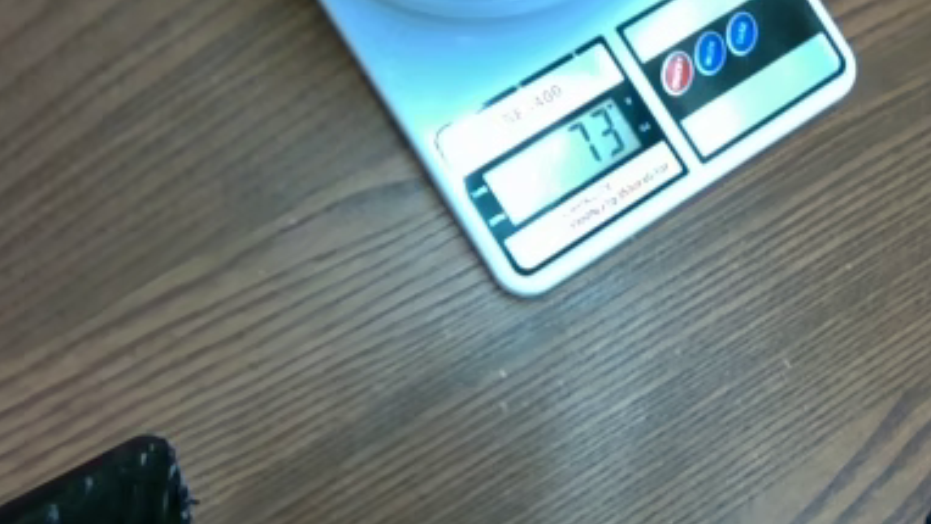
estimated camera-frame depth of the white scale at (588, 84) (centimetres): 26.8
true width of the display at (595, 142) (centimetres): 2.0
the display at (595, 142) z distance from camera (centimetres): 26.6
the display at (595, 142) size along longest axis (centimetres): 5.0
